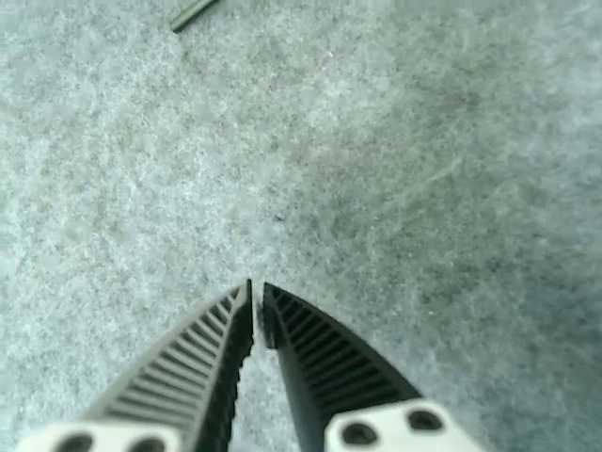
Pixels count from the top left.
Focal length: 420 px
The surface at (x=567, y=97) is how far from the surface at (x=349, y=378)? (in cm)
11.4 centimetres
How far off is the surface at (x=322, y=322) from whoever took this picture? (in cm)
10.8 centimetres
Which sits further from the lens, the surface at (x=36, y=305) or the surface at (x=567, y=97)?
The surface at (x=36, y=305)
